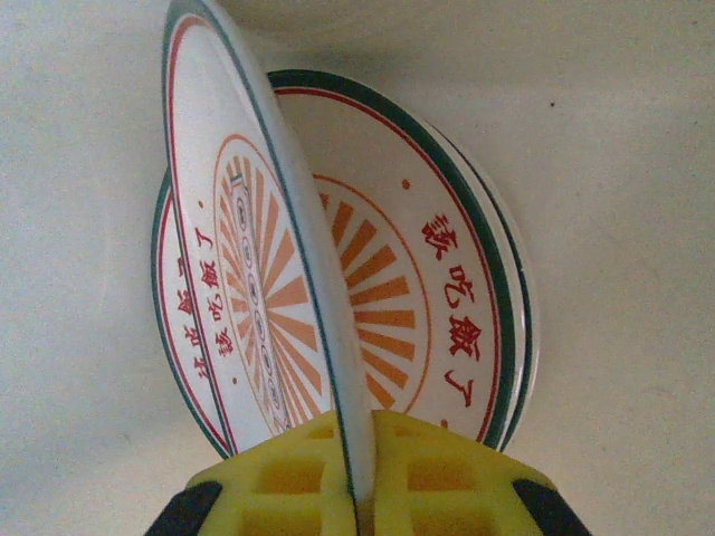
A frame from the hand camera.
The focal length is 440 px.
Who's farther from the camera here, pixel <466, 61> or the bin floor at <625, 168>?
pixel <466, 61>
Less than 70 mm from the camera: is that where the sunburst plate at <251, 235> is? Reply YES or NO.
NO
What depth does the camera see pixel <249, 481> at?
64 mm
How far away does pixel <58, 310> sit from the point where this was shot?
194 mm
